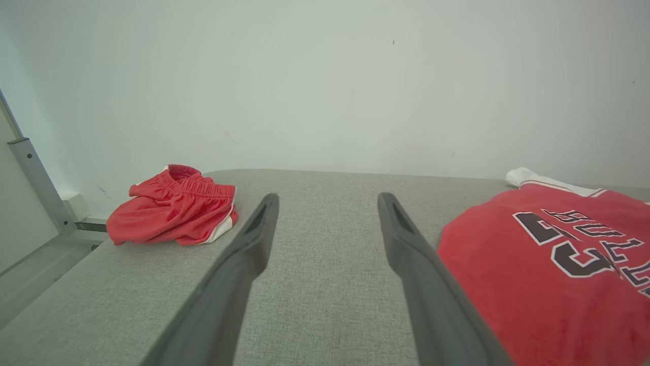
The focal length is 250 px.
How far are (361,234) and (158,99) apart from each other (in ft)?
2.17

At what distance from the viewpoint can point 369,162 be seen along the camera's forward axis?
66.0cm

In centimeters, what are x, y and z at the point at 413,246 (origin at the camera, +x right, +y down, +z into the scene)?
(3.0, 1.7, 8.1)

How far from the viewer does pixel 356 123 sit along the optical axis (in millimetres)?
618

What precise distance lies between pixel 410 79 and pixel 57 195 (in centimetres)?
106.7

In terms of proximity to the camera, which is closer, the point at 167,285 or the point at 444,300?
the point at 444,300

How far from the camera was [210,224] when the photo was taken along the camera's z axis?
0.30 m

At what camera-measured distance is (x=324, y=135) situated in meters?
0.64

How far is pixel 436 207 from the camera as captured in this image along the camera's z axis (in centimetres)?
36.1

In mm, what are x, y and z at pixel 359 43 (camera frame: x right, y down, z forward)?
(80, -335, 541)

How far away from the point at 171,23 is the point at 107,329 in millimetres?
651

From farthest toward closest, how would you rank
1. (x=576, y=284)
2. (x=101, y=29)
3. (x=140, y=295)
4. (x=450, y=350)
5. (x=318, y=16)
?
(x=101, y=29) > (x=318, y=16) > (x=140, y=295) > (x=576, y=284) > (x=450, y=350)

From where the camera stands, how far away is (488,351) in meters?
0.05

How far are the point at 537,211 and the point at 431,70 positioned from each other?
0.39 metres

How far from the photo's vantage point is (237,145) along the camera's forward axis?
0.67 m

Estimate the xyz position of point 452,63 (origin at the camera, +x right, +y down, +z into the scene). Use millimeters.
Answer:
(289, -292, 539)

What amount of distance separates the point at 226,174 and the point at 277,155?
0.18 metres

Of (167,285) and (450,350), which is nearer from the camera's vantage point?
(450,350)

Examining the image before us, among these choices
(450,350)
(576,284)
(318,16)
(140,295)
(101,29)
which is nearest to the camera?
(450,350)

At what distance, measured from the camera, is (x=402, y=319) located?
0.22 metres

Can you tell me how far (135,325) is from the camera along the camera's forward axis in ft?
0.71

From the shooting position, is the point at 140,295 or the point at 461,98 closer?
the point at 140,295

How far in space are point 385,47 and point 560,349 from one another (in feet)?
1.89
